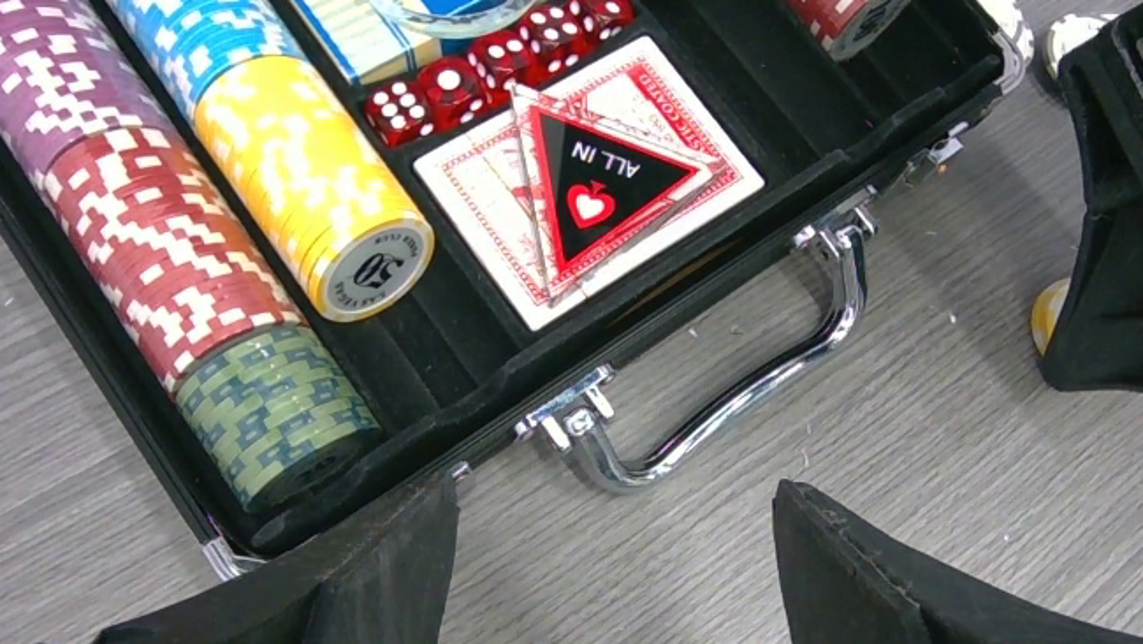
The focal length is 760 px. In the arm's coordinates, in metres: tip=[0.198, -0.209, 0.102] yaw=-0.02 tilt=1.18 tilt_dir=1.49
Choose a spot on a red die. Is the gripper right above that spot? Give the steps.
Red die: pixel (400, 111)
Where the gripper would land: (577, 548)
Offset right in the picture ≈ -0.059 m
Offset up in the picture ≈ 0.126 m
Picture right, in the arm's axes = (cos(yaw), sin(yaw)) = (cos(-0.02), sin(-0.02)) = (1.000, -0.020)
Picture up, in the arm's axes = (-sin(yaw), cos(yaw)) = (0.020, 1.000)
Move = offset right · picture right + offset up · picture up = -0.059 · (1.000, -0.020) + 0.126 · (0.020, 1.000) = (-0.056, 0.127) m
Goal = tip + move = (0.198, -0.209) + (-0.056, 0.127) = (0.142, -0.082) m
Length of the move = √((-0.056)² + 0.127²) = 0.139 m
Lined up (within 0.02 m)? 0.139 ≥ 0.02, so no
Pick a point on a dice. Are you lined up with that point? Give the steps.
Dice: pixel (452, 85)
Where the gripper would land: (577, 548)
Offset right in the picture ≈ -0.044 m
Offset up in the picture ≈ 0.137 m
Picture right, in the arm's axes = (cos(yaw), sin(yaw)) = (cos(-0.02), sin(-0.02)) = (1.000, -0.020)
Picture up, in the arm's axes = (-sin(yaw), cos(yaw)) = (0.020, 1.000)
Move = offset right · picture right + offset up · picture up = -0.044 · (1.000, -0.020) + 0.137 · (0.020, 1.000) = (-0.041, 0.138) m
Goal = tip + move = (0.198, -0.209) + (-0.041, 0.138) = (0.157, -0.071) m
Length of the move = √((-0.041)² + 0.138²) = 0.144 m
Lined up (within 0.02 m)? 0.144 ≥ 0.02, so no
